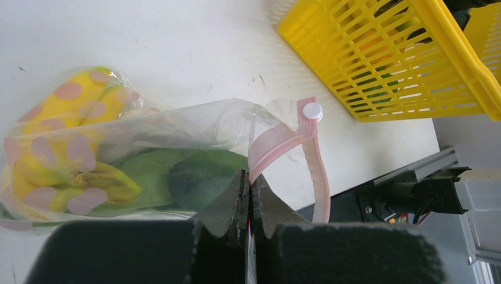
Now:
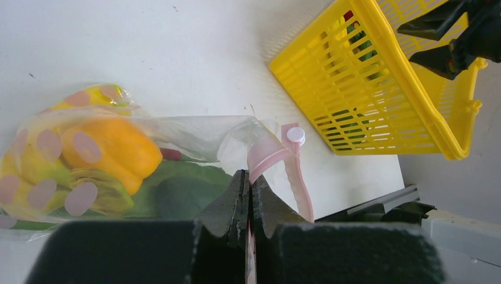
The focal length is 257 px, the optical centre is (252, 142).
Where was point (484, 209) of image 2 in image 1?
out of view
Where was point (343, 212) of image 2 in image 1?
[369, 183]
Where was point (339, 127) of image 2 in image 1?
[361, 91]
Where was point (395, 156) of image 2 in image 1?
[429, 119]
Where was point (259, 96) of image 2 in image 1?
[268, 64]
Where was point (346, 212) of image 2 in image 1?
[372, 182]
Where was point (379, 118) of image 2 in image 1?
[408, 76]
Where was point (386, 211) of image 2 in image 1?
[418, 179]
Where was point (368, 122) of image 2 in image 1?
[395, 82]
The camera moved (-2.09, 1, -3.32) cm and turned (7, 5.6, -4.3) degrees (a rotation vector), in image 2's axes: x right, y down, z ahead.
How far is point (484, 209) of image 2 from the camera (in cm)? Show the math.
Match in image 1: out of view, so can't triangulate
Estimated depth ≈ 63.6 cm
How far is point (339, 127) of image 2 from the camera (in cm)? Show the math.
Match in image 1: (361, 91)
Lens distortion: small
Corrected for the turn = (361, 91) rotated by (-7, -5.6, 4.3) degrees = (333, 131)
Shift in x = 333 - 339 = -6 px, too small to triangulate
Estimated depth ≈ 49.7 cm
